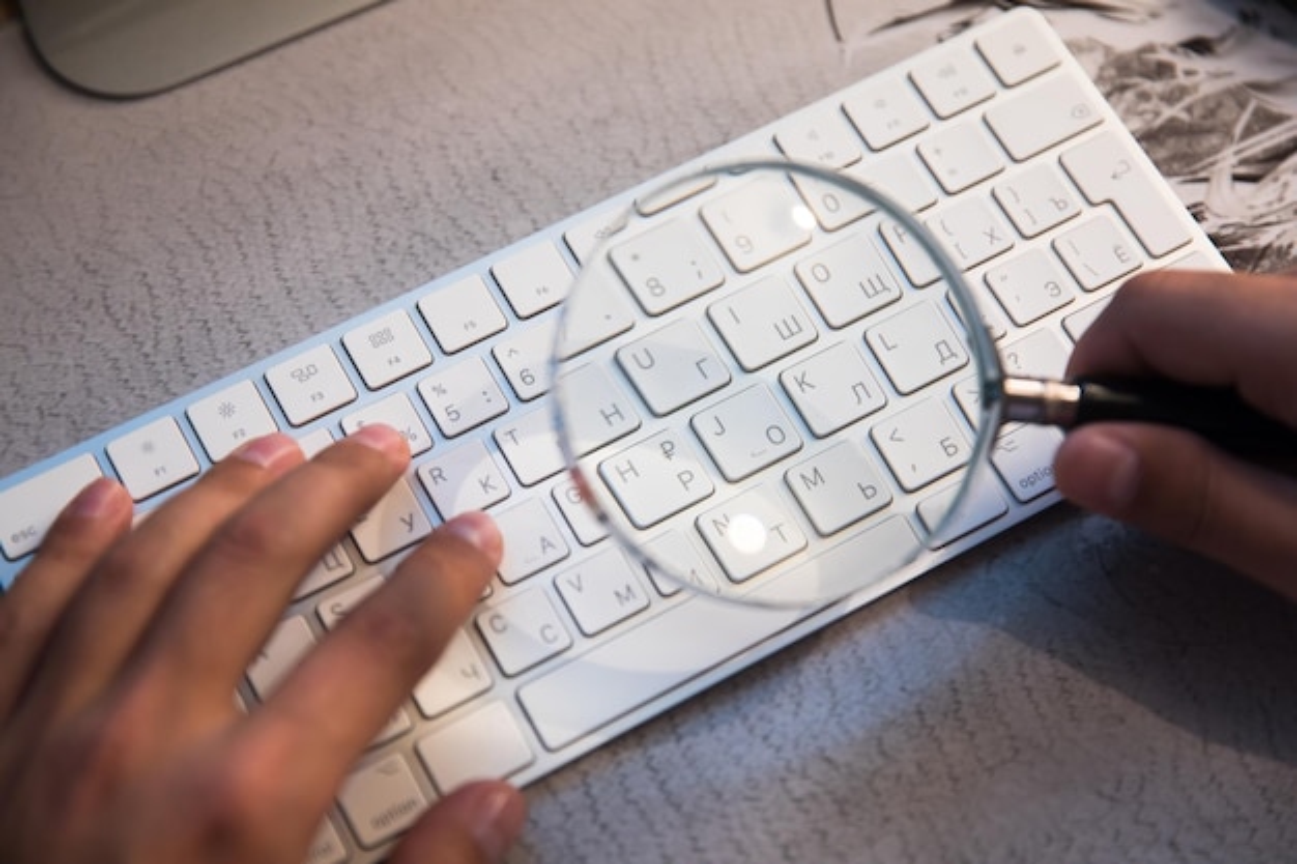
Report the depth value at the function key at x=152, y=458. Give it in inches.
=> 18.4 in.
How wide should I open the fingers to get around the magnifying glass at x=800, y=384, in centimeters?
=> 9.7 cm.
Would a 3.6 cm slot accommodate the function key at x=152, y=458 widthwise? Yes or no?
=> Yes.
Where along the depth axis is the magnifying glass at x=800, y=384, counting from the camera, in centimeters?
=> 46.5 cm.
